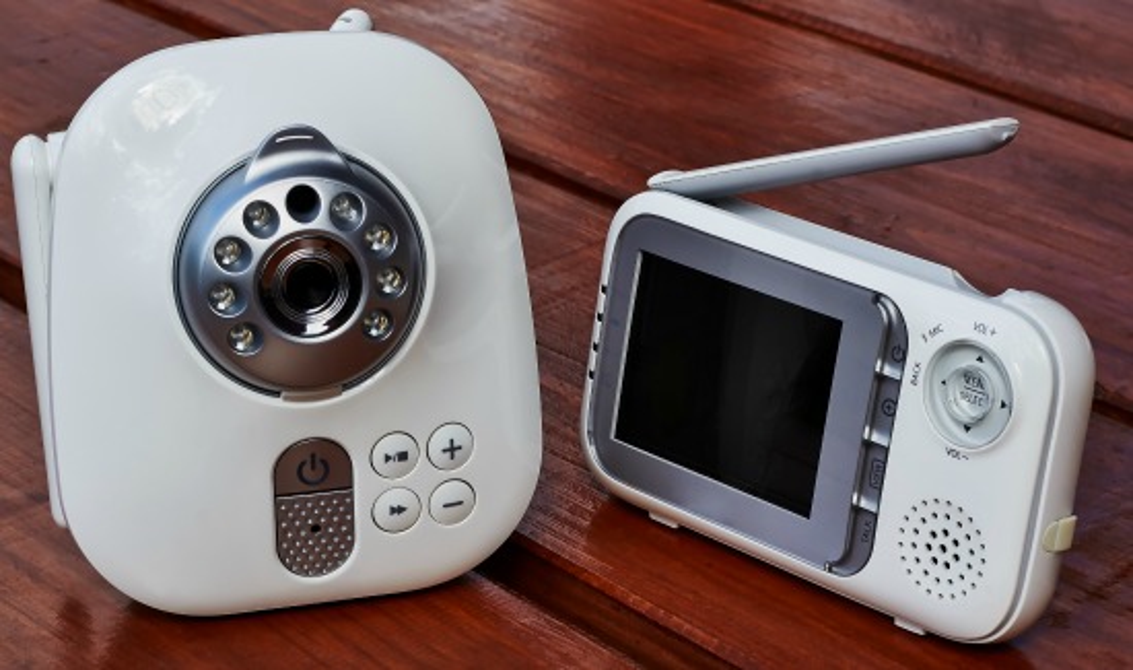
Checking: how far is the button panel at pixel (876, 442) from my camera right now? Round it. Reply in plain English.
Approximately 64 centimetres.
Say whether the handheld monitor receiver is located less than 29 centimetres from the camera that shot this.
no
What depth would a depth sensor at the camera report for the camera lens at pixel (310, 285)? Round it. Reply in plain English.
The depth is 61 centimetres.
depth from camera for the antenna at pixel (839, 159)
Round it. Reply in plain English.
Roughly 64 centimetres.
